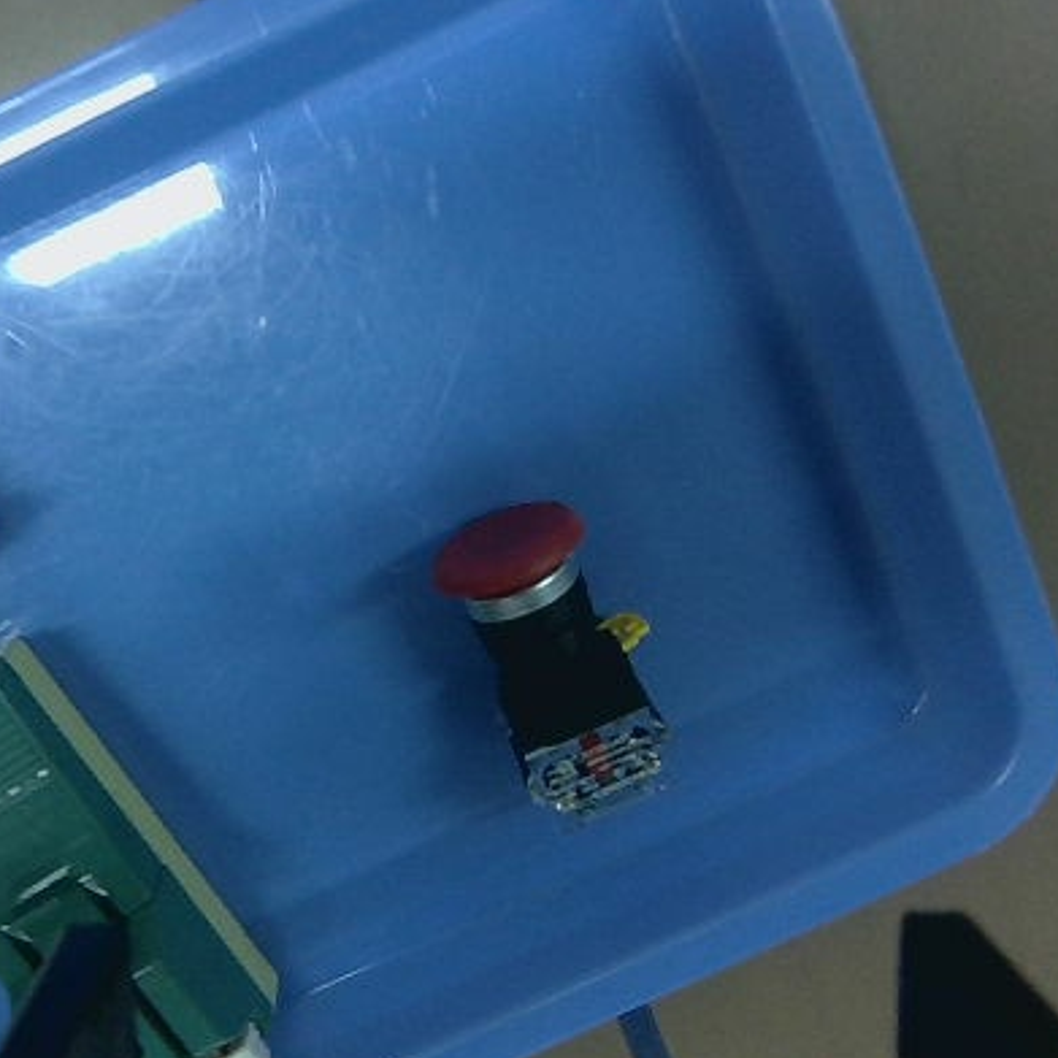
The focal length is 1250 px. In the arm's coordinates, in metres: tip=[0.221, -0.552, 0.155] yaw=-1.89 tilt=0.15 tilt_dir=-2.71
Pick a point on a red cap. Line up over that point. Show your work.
Red cap: pixel (499, 556)
Going straight down, the gripper lands at: (394, 579)
Gap right in the image ≈ 0.022 m
Gap up in the image ≈ 0.014 m
Image right, in the arm's axes = (cos(yaw), sin(yaw)) = (cos(-1.89), sin(-1.89)) = (-0.314, -0.949)
Image up, in the arm's axes = (-sin(yaw), cos(yaw)) = (0.949, -0.314)
Move = gap right × image right + gap up × image up = 0.022 × (-0.314, -0.949) + 0.014 × (0.949, -0.314) = (0.006, -0.025) m
Target = tip + move = (0.221, -0.552) + (0.006, -0.025) = (0.227, -0.577) m
Length of the move = √(0.006² + (-0.025)²) = 0.026 m
Lined up already (within 0.02 m)? 0.026 ≥ 0.02, so no
